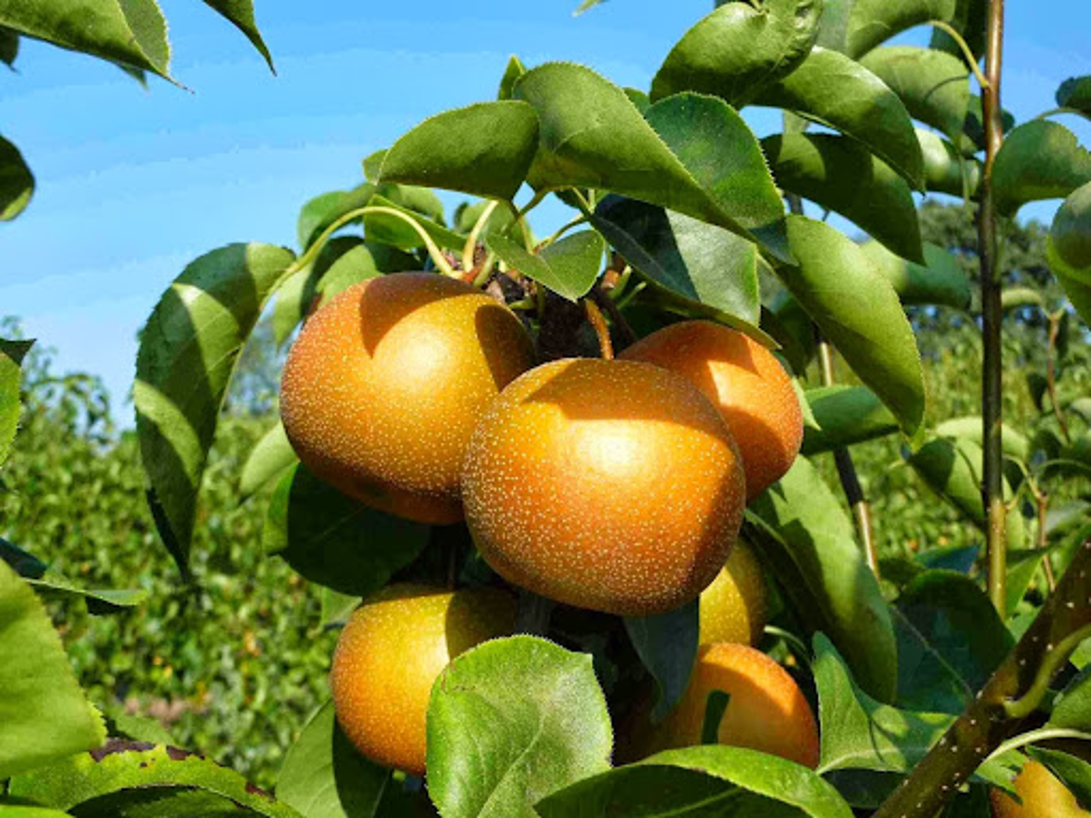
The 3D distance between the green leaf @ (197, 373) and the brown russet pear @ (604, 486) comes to 6 inches.
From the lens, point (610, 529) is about 19 inches away.
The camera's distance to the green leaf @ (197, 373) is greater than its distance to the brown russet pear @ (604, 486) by 3 inches.
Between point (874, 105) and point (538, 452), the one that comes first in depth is point (538, 452).
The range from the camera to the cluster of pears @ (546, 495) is 19 inches.
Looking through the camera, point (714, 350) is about 21 inches away.
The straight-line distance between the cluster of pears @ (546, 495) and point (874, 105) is 7 inches.
